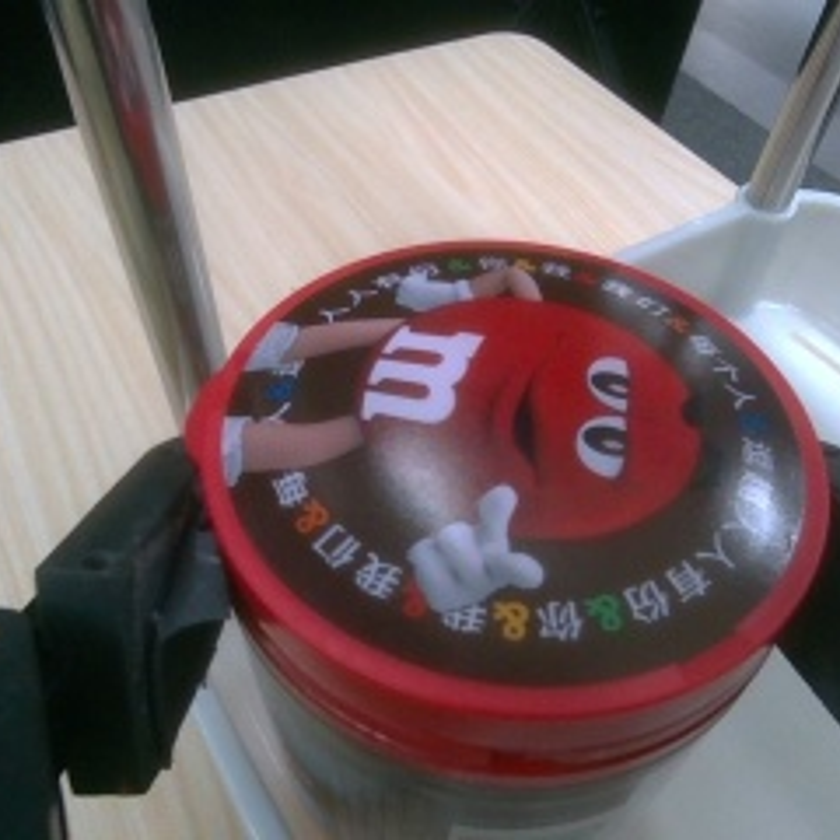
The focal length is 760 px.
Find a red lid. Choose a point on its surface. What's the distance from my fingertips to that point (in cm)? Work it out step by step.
Where the fingertips would meet: at (475, 463), depth ≈ 11.2 cm
Red lid: at (505, 446), depth ≈ 8.0 cm
Forward = object depth − fingertip depth = 8.0 − 11.2 = -3.2 cm
Right of the fingertips ≈ 0.1 cm
Down from the fingertips ≈ -0.4 cm
Total distance = √(forward² + right² + down²) = √((-3.2)² + 0.1² + (-0.4)²) = 3.2 cm
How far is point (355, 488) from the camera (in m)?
0.077
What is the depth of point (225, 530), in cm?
7.4
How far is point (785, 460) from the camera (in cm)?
8.0
